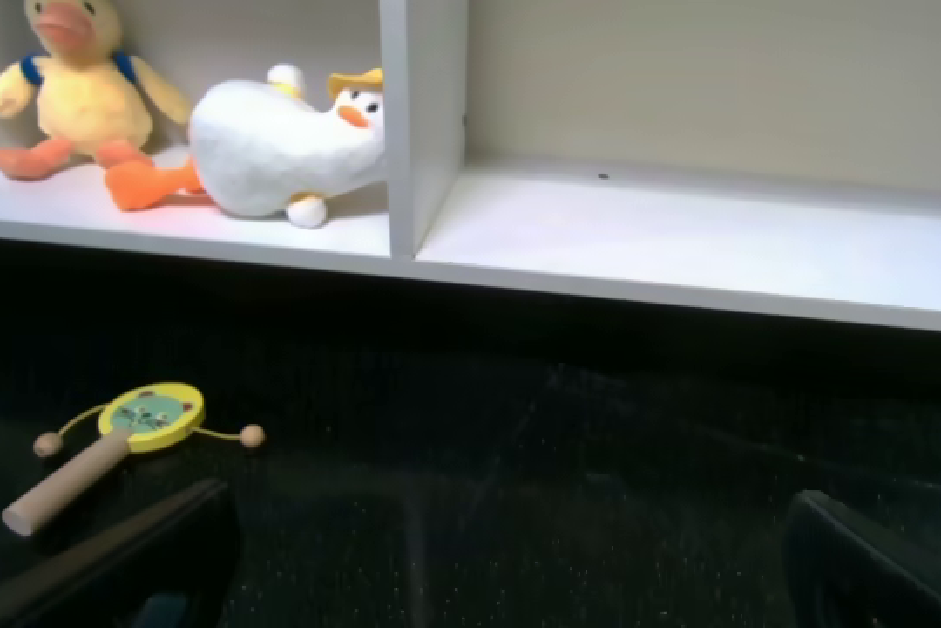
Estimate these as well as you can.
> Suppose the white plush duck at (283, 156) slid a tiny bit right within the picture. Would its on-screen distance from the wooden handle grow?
yes
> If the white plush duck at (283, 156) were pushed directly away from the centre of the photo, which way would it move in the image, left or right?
left
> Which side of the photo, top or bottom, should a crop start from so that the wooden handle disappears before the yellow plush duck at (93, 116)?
bottom
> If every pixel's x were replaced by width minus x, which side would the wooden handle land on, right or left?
right
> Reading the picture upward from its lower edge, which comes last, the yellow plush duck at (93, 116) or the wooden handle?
the yellow plush duck
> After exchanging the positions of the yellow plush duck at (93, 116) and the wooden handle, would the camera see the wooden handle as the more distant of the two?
yes
